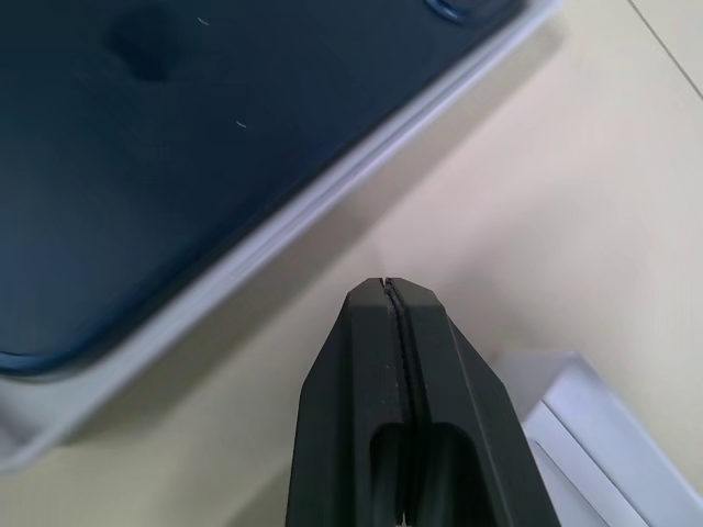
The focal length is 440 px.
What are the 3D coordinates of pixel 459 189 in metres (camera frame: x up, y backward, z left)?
(0.021, -0.125, -0.033)

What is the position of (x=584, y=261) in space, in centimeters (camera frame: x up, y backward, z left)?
(0.1, -13.3, -7.4)

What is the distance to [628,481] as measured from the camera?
3.83 inches

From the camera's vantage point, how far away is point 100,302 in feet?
0.270

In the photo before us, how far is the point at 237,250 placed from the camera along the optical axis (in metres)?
0.095

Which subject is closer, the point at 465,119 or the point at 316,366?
the point at 316,366

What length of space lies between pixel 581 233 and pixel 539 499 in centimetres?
10.3

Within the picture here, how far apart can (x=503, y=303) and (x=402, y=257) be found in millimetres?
33

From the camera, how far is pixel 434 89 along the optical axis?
12.5cm

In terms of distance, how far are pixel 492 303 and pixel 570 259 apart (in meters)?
0.031

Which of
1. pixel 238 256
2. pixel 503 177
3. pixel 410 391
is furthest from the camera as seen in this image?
pixel 503 177

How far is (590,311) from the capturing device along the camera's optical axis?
0.129 m

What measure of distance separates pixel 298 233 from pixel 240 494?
0.059 metres

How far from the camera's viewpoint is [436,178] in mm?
122

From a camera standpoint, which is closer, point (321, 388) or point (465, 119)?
point (321, 388)

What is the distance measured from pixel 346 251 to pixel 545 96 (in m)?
0.086

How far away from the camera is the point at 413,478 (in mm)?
62

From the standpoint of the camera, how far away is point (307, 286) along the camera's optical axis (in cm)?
10.5

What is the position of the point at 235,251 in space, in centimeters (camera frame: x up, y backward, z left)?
(0.3, -9.4, 2.4)

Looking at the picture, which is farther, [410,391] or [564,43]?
[564,43]

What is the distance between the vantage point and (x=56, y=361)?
80mm

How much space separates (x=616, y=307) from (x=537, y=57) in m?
0.083

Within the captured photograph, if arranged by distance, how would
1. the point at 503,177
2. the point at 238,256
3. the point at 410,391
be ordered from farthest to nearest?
the point at 503,177 > the point at 238,256 > the point at 410,391
